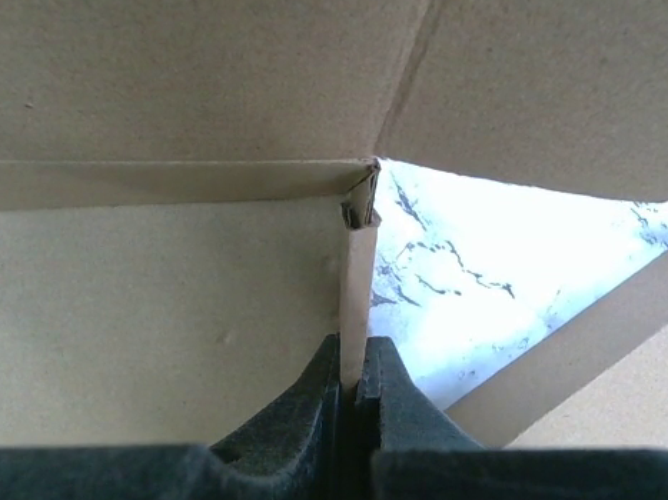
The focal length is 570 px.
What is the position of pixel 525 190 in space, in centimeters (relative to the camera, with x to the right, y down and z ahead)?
(5.5, -1.7, 15.9)

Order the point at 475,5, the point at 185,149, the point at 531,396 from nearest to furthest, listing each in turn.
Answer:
the point at 475,5, the point at 185,149, the point at 531,396

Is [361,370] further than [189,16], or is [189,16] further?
[361,370]

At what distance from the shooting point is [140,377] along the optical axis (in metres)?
0.152

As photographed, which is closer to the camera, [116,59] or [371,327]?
[116,59]

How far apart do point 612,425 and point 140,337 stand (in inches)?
4.94

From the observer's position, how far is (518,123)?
0.093 m

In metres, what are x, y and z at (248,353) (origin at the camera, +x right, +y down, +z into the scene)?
(-0.023, 0.028, 0.155)

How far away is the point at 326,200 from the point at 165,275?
1.80 inches

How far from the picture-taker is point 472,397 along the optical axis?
16.5 cm

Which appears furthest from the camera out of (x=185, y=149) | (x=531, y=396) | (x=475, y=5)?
(x=531, y=396)

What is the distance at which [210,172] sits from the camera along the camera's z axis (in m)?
0.119

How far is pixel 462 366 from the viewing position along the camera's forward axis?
16.6 cm

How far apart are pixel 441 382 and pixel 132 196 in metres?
0.099

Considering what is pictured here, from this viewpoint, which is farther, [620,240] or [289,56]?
[620,240]

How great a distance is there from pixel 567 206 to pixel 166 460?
0.498 ft

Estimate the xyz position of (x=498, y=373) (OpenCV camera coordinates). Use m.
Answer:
(0.050, 0.038, 0.167)

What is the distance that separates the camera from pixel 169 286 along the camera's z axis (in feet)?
0.489

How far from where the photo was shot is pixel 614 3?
67mm

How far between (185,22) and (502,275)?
119 millimetres

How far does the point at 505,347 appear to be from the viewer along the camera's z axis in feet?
0.548

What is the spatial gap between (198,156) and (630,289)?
5.10 inches

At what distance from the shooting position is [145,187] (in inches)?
5.10
